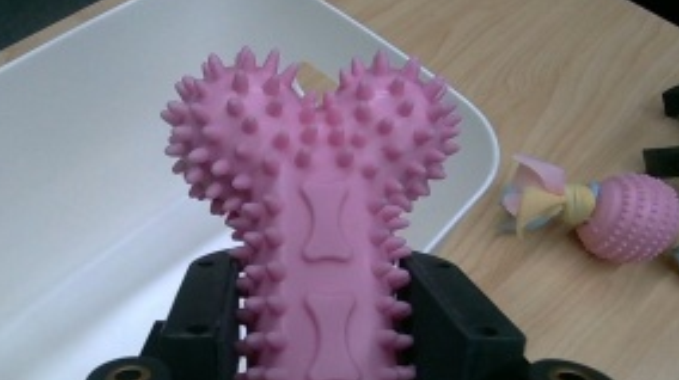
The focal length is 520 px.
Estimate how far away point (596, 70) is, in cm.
43.9
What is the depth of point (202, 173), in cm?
9.6
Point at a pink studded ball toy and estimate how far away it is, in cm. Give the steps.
Location: (627, 218)
Edge pixels: (611, 258), (636, 176)
Span in pixels = √((636 − 611)² + (258 − 176)²) = 86 px
Physical span ≈ 5.3 cm
Distance from the camera = focal length × physical span / span in pixels = 520 × 5.3 / 86 = 32.0 cm
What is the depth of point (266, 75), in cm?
9.7
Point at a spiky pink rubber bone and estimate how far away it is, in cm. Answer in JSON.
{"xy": [312, 168], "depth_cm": 9.2}
